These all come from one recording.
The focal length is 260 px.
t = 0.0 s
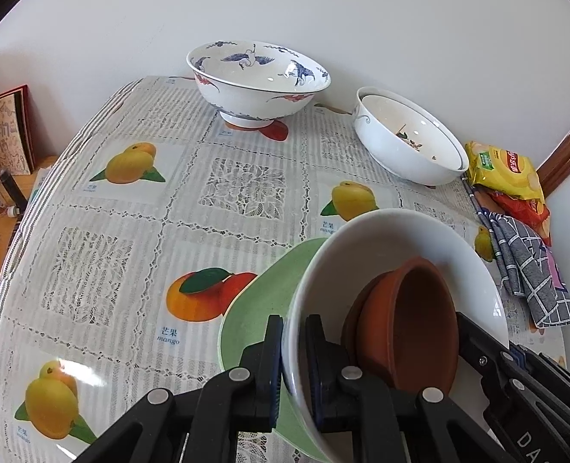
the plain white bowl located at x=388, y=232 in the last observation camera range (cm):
12
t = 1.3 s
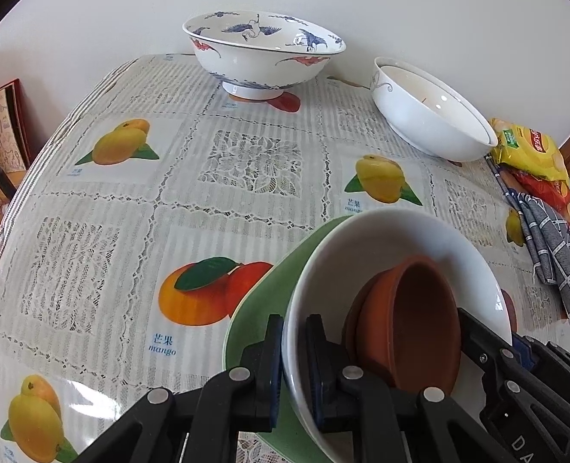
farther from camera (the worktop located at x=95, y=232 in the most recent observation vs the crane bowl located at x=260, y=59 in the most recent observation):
crane bowl
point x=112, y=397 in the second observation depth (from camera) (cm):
10
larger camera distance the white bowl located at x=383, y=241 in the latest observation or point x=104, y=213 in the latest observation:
point x=104, y=213 in the latest observation
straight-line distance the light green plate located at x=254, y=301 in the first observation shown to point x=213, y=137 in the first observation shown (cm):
22
